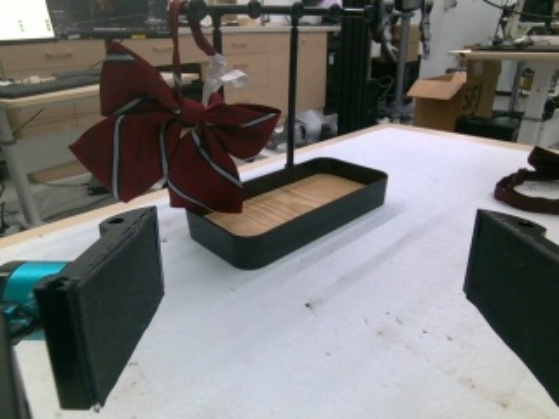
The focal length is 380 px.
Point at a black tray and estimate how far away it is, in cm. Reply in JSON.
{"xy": [308, 198], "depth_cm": 39.9}
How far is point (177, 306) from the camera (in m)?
0.262
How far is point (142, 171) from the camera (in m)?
0.292
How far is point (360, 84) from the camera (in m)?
1.693
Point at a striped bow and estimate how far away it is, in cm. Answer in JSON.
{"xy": [163, 138], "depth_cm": 28.6}
